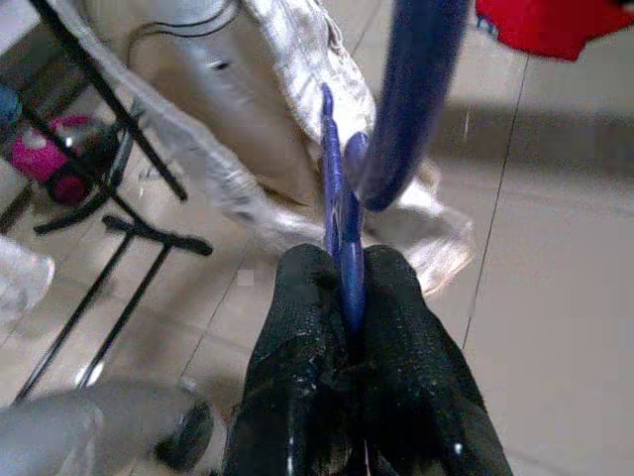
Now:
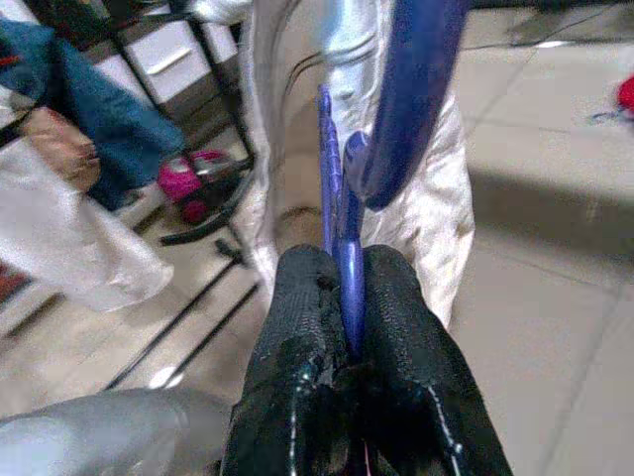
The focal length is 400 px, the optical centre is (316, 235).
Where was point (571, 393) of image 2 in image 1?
[473, 284]
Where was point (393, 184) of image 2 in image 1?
on the gripper
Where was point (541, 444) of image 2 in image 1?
[456, 334]
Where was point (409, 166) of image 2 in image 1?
on the gripper
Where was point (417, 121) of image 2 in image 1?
on the gripper
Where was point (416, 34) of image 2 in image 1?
on the gripper
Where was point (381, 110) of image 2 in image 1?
on the gripper
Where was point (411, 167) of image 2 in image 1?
on the gripper
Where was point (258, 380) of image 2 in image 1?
on the gripper
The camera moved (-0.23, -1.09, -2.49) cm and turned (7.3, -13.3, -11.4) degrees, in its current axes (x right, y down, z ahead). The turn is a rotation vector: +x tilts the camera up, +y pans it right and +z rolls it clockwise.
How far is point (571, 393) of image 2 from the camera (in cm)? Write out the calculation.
Match in image 1: (473, 284)
Lens distortion: small
With the camera's turn undone = (473, 284) rotated by (-7.3, 13.3, 11.4) degrees = (579, 393)
Parallax in x = 579 - 571 = 8 px, too small to triangulate
Estimated depth ~ 73.7 cm
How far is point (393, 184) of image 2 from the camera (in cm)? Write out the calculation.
Match in image 1: it moves with the camera, so can't triangulate
Estimated depth ~ 5.7 cm
